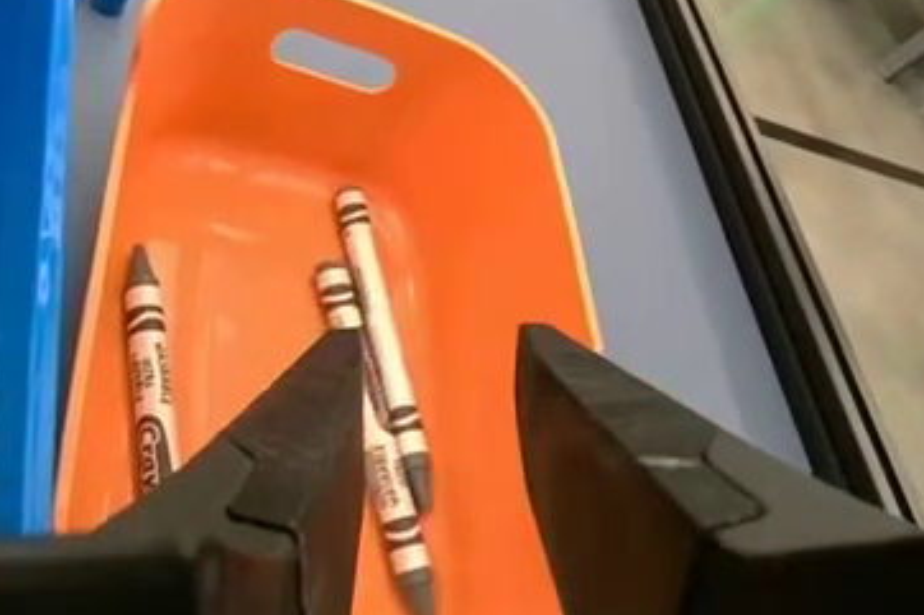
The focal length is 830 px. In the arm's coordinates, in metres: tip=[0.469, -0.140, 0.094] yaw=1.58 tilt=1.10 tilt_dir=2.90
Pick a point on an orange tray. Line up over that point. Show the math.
Orange tray: at (299, 185)
Going straight down, the gripper lands at: (209, 573)
Error right in the picture ≈ 0.012 m
Error up in the picture ≈ 0.108 m
Picture right, in the arm's axes = (cos(yaw), sin(yaw)) = (cos(1.58), sin(1.58)) = (-0.009, 1.000)
Picture up, in the arm's axes = (-sin(yaw), cos(yaw)) = (-1.000, -0.009)
Move = error right · picture right + error up · picture up = 0.012 · (-0.009, 1.000) + 0.108 · (-1.000, -0.009) = (-0.108, 0.011) m
New position = tip + move = (0.469, -0.140) + (-0.108, 0.011) = (0.361, -0.129) m
Distance to move = √((-0.108)² + 0.011²) = 0.109 m
Already lined up (within 0.02 m)? 0.109 ≥ 0.02, so no
